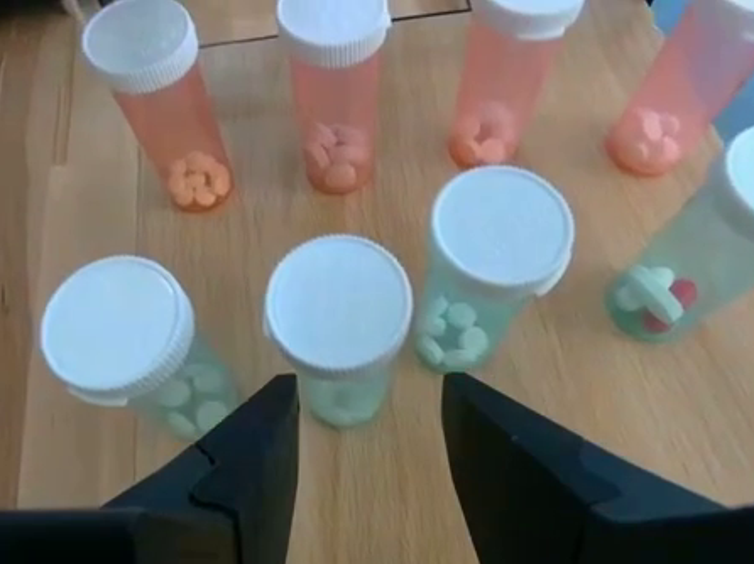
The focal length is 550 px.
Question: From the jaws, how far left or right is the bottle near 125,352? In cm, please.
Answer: Maybe 4.5cm left.

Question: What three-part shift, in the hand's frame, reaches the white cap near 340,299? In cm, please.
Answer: Go 0.8cm left, 2.2cm up and 0.6cm back.

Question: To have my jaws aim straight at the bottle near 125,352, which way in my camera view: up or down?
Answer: Direction: up.

